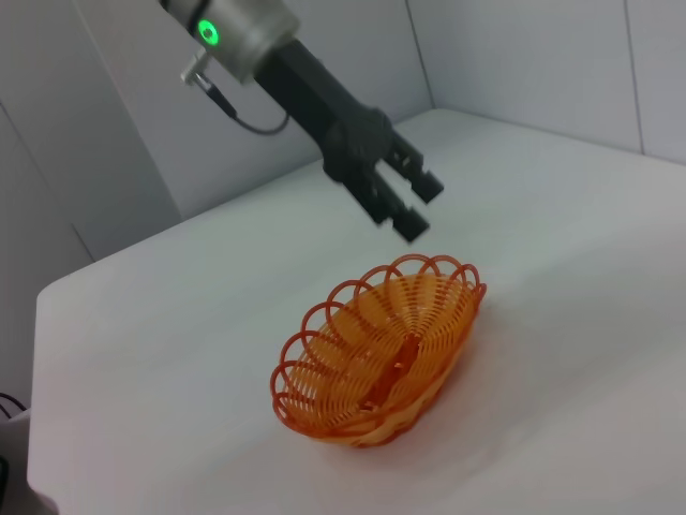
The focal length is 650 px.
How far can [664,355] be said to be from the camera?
42.6 cm

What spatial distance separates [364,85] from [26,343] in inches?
27.77

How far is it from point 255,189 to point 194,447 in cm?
53.6

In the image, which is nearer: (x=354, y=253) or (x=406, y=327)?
(x=406, y=327)

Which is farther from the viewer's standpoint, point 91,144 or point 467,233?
point 91,144

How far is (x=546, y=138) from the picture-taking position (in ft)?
2.54

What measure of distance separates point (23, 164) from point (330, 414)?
0.74 metres

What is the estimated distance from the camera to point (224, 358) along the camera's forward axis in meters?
0.60

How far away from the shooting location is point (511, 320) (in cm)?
50.8

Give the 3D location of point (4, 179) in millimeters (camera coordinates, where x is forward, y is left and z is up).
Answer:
(987, 520, 119)

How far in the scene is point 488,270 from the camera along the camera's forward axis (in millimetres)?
577

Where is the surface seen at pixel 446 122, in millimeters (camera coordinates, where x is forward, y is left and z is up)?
(950, -140, 199)

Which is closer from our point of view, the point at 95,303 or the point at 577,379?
the point at 577,379

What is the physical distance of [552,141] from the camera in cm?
76.1

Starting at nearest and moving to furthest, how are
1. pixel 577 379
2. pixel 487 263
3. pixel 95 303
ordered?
pixel 577 379
pixel 487 263
pixel 95 303

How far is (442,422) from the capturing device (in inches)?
17.39

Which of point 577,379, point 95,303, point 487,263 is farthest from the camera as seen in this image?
point 95,303

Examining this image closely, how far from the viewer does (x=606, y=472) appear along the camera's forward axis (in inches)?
14.51

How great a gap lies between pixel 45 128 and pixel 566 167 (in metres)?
0.73

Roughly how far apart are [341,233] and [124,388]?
11.10 inches

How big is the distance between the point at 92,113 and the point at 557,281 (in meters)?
0.76

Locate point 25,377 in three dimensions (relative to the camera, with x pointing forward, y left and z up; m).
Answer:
(1.118, 0.554, -0.201)

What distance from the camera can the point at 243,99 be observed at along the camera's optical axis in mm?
935
